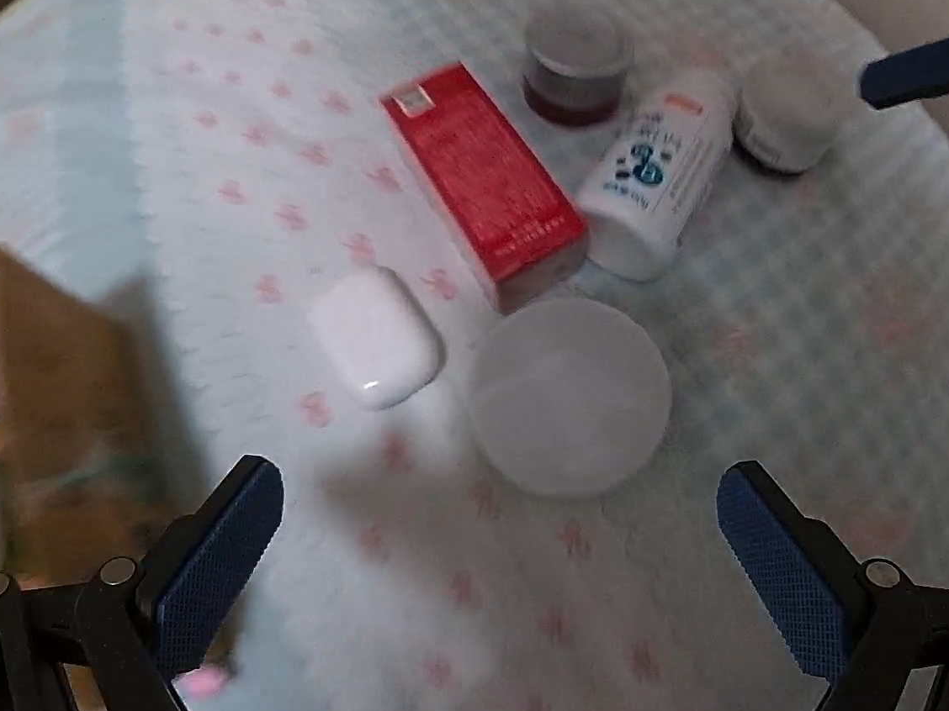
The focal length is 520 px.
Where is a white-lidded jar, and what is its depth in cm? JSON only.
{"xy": [789, 113], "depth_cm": 21.8}
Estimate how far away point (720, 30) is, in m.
0.28
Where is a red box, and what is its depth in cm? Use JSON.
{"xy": [482, 185], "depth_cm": 19.6}
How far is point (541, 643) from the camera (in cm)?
17.2
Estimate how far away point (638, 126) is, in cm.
21.2
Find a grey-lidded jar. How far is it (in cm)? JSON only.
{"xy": [576, 67], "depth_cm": 21.9}
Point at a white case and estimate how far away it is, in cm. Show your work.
Location: (374, 338)
Opposite edges: (331, 366), (422, 306)
Size in the image = sqrt((422 - 331)^2 + (366 - 306)^2) = 109 px
Real size ≈ 4.6 cm
Distance = focal length * real size / size in the image = 520 * 4.6 / 109 = 21.9 cm
